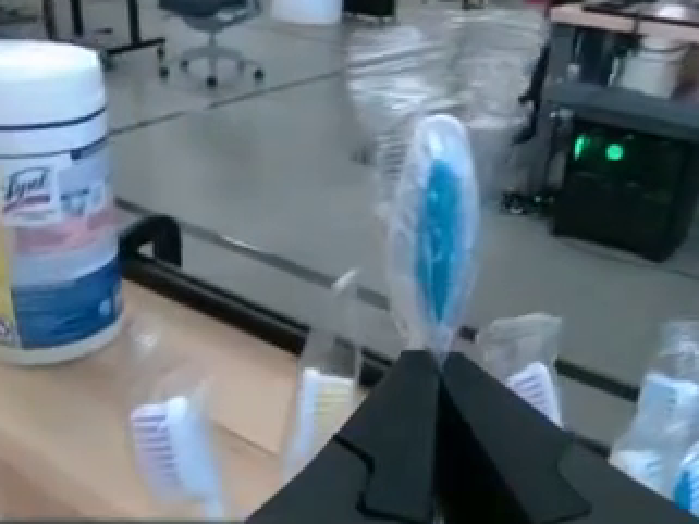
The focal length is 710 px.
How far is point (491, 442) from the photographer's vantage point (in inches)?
2.92

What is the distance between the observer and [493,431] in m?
0.076

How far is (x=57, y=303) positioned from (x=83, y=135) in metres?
0.120

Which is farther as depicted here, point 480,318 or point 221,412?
point 480,318

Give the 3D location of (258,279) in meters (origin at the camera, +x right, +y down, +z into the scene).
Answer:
(-0.315, 0.060, 2.460)

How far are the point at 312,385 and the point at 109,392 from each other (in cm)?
33.4

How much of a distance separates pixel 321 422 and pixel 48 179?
12.86 inches

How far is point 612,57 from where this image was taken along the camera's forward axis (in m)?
2.944

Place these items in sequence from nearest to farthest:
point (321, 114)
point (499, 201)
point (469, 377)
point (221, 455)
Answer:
point (469, 377)
point (221, 455)
point (499, 201)
point (321, 114)

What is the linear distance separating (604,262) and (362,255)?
94.9 cm

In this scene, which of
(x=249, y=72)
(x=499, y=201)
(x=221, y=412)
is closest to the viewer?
(x=221, y=412)

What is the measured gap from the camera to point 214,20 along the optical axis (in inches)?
182.77

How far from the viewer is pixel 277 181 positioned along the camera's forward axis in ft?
10.750

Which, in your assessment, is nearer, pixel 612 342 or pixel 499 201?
pixel 612 342

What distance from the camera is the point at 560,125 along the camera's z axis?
3.068 metres

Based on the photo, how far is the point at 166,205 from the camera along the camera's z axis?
294.3 centimetres

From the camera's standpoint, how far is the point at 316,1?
6.228 metres

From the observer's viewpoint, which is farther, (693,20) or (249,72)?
(249,72)

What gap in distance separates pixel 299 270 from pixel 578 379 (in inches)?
40.17

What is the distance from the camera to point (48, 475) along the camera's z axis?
427 mm

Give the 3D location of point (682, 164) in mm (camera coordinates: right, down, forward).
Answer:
(1261, -371, 2644)

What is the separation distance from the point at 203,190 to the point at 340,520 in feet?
10.290

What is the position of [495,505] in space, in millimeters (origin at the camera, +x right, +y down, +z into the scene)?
(14, 24, 70)
